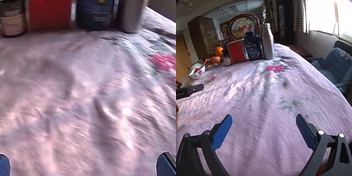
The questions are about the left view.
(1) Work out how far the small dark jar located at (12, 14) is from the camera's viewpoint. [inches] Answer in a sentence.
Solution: The distance between the lens and the small dark jar located at (12, 14) is 13.5 in.
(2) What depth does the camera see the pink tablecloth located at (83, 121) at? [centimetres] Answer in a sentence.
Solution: The pink tablecloth located at (83, 121) is at a depth of 23.1 cm.
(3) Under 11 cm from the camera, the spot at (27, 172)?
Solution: no
